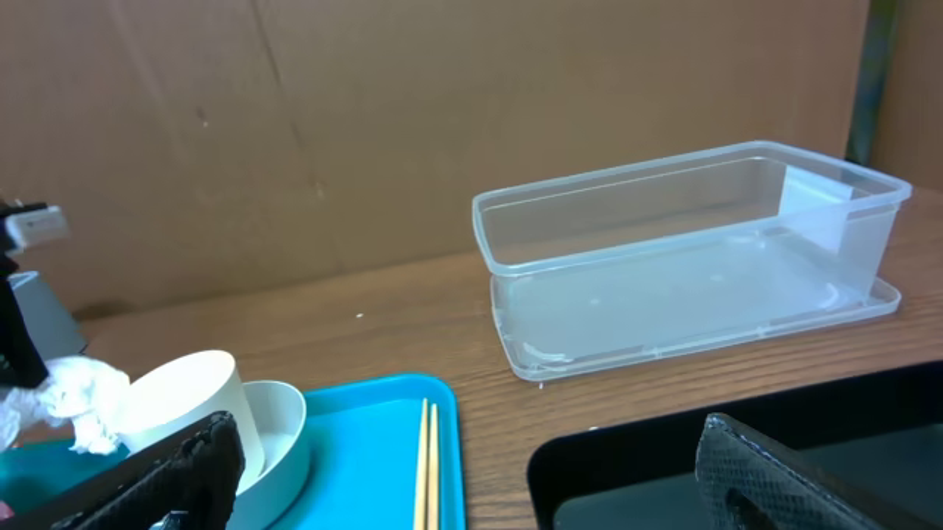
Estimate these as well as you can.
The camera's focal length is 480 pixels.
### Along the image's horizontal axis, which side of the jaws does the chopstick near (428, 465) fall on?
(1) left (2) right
1

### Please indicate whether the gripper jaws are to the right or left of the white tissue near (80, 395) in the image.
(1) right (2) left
1

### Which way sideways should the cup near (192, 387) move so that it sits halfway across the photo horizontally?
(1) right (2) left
1

